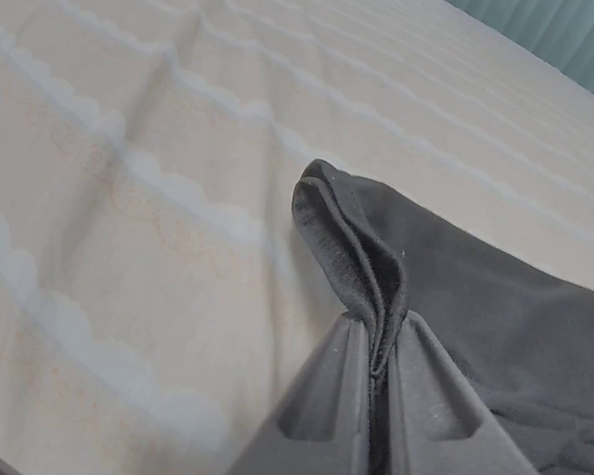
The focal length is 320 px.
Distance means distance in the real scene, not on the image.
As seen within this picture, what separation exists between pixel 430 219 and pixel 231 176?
0.109m

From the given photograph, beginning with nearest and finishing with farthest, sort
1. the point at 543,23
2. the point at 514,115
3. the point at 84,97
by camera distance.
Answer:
the point at 84,97
the point at 514,115
the point at 543,23

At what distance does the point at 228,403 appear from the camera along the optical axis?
11.2 centimetres

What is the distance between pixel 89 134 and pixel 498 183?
28.9 centimetres

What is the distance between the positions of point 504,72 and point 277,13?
0.454m

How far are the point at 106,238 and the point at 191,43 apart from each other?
0.175 metres

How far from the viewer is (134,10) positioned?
0.769 ft

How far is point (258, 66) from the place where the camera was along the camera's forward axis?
0.233 meters

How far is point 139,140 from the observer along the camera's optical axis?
0.165m

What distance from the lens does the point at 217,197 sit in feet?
0.530

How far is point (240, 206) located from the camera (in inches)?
6.38

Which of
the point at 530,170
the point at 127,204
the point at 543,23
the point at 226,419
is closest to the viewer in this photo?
the point at 226,419

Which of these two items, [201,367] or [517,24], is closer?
[201,367]

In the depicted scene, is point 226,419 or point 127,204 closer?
point 226,419

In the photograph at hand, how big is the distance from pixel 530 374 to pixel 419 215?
0.099 m

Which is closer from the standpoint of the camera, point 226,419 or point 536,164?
point 226,419

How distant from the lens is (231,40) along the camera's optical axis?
245 mm

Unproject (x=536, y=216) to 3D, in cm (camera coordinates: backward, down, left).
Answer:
(-22.0, -0.8, -19.4)

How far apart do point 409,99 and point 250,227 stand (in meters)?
0.213

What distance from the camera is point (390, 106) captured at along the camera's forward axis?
25.7cm

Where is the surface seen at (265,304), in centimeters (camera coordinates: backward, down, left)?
(-13.8, 2.8, 1.3)

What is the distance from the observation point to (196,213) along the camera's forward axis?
153mm

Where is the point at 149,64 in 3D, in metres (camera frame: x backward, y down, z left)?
(-0.198, -0.110, 0.107)
